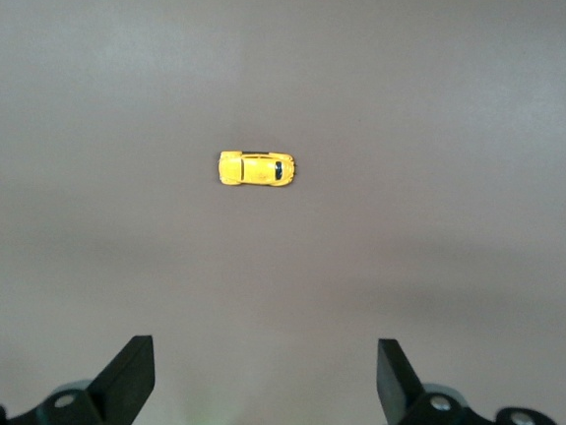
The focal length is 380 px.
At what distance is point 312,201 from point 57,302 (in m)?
0.44

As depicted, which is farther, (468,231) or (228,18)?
(468,231)

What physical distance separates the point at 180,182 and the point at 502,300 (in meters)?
0.52

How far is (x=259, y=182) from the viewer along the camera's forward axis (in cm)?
53.5

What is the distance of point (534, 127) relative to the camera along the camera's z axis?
514mm

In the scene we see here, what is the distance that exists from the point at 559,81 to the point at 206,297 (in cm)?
59.6

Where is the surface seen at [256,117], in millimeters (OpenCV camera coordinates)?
(-37, -135, 539)

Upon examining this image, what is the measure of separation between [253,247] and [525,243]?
0.40m

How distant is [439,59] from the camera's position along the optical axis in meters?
0.50

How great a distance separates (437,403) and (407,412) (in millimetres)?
10

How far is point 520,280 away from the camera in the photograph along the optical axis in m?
0.56

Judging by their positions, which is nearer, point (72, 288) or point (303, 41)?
point (303, 41)

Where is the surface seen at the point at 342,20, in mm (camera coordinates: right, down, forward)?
(79, -258, 502)

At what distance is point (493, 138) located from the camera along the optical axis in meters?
0.52

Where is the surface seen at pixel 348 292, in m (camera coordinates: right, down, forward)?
(0.102, 0.124, 0.586)

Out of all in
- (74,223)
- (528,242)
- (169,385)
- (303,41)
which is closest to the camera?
(303,41)

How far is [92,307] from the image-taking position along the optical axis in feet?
2.04

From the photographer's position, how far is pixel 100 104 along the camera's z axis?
21.61 inches

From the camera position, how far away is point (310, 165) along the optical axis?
21.61 inches

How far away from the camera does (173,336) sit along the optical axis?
62.4 centimetres

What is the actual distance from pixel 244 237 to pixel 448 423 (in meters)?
0.49

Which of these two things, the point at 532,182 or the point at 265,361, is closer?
the point at 532,182

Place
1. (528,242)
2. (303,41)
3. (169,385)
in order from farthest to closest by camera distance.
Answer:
(169,385)
(528,242)
(303,41)
